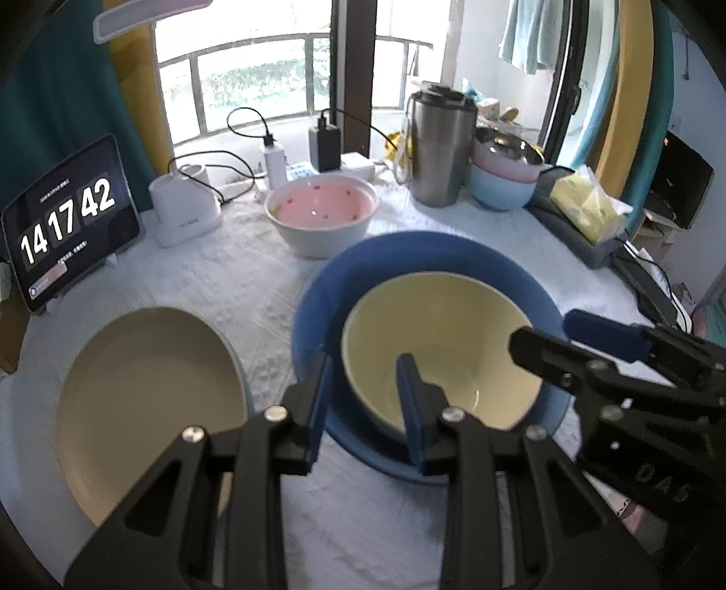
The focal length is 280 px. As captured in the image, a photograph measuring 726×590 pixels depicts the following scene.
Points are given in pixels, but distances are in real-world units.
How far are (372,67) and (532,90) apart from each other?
2107mm

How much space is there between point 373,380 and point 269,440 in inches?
4.46

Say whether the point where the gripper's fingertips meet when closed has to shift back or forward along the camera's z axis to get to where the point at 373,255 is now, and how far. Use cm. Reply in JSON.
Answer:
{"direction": "forward", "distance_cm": 6.0}

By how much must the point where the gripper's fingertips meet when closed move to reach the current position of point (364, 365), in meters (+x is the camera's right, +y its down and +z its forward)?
(0.002, 0.010, 0.039)

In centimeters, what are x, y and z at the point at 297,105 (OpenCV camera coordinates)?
(-43.6, -130.5, 158.4)

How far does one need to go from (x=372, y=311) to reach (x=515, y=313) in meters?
0.09

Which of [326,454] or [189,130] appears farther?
[189,130]

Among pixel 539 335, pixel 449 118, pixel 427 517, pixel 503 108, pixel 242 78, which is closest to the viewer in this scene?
pixel 539 335

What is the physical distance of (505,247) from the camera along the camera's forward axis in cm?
32.0

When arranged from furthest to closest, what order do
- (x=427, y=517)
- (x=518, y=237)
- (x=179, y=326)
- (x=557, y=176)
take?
(x=557, y=176)
(x=518, y=237)
(x=179, y=326)
(x=427, y=517)

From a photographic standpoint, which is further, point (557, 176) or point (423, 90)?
point (557, 176)

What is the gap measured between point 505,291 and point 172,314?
0.26 metres

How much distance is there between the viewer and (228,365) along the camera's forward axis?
0.17 metres

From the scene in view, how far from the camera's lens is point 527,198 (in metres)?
0.34

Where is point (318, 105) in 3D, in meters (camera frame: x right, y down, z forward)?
(-0.301, -1.330, 1.646)

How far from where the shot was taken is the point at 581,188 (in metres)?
0.31

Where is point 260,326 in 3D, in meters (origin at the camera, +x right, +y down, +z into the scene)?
(-0.089, 0.030, 0.235)

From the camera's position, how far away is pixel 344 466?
162 millimetres

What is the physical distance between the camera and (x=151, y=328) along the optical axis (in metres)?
0.19

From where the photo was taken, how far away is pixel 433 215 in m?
0.36

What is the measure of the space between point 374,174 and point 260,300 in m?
0.28

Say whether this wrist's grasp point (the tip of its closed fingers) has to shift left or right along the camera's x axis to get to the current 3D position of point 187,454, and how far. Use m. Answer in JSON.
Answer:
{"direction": "left", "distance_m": 0.047}

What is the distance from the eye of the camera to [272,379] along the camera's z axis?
202 millimetres

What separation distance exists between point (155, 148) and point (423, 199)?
0.41m

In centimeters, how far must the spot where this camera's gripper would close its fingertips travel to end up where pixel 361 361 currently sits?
3.6

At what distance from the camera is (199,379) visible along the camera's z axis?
181 millimetres

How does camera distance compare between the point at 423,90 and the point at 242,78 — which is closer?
the point at 423,90
